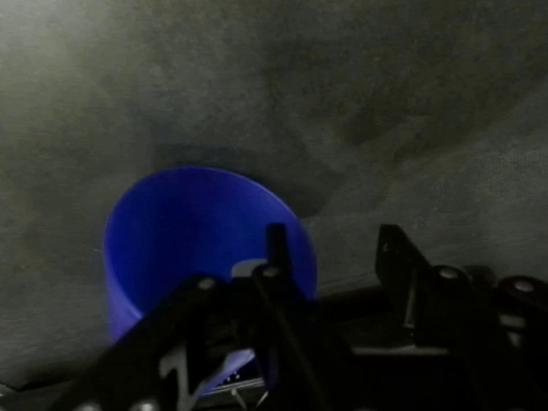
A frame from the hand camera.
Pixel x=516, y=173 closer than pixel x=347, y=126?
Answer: nope
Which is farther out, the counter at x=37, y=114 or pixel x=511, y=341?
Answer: the counter at x=37, y=114
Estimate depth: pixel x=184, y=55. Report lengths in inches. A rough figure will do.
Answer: 6in
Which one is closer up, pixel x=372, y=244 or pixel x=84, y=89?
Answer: pixel x=84, y=89
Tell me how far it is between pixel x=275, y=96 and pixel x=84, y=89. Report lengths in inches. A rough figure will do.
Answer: 3in
